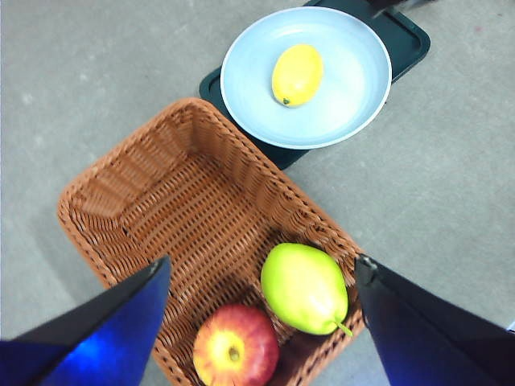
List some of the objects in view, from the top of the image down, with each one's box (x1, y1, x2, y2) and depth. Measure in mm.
1. dark green tray: [200, 0, 431, 169]; 470 mm
2. light blue plate: [220, 6, 392, 150]; 453 mm
3. yellow lemon: [272, 44, 323, 107]; 425 mm
4. brown wicker basket: [58, 98, 364, 385]; 426 mm

